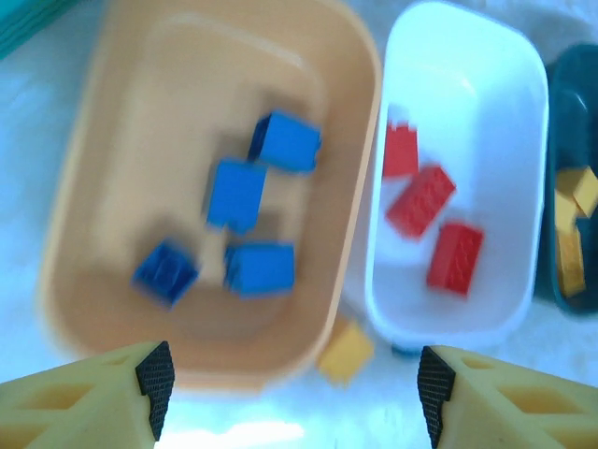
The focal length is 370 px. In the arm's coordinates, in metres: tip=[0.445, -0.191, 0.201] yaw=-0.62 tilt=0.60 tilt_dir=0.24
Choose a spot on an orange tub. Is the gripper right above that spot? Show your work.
Orange tub: at (139, 113)
Going straight down, the gripper lands at: (195, 278)
Offset right in the image ≈ -0.033 m
Offset up in the image ≈ 0.109 m
Image right, in the arm's axes = (cos(yaw), sin(yaw)) = (cos(-0.62), sin(-0.62)) = (0.814, -0.581)
Image up, in the arm's axes = (-sin(yaw), cos(yaw)) = (0.581, 0.814)
Move = offset right × image right + offset up × image up = -0.033 × (0.814, -0.581) + 0.109 × (0.581, 0.814) = (0.036, 0.108) m
New position = tip + move = (0.445, -0.191) + (0.036, 0.108) = (0.481, -0.083) m
Length of the move = √(0.036² + 0.108²) = 0.114 m
Lined up (within 0.02 m)? 0.114 ≥ 0.02, so no
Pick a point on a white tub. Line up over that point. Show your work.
White tub: at (467, 94)
Going straight down, the gripper lands at: (195, 278)
Offset right in the image ≈ 0.246 m
Offset up in the image ≈ 0.157 m
Image right, in the arm's axes = (cos(yaw), sin(yaw)) = (cos(-0.62), sin(-0.62)) = (0.814, -0.581)
Image up, in the arm's axes = (-sin(yaw), cos(yaw)) = (0.581, 0.814)
Move = offset right × image right + offset up × image up = 0.246 × (0.814, -0.581) + 0.157 × (0.581, 0.814) = (0.291, -0.015) m
New position = tip + move = (0.445, -0.191) + (0.291, -0.015) = (0.736, -0.206) m
Length of the move = √(0.291² + (-0.015)²) = 0.291 m
Already lined up (within 0.02 m)? 0.291 ≥ 0.02, so no
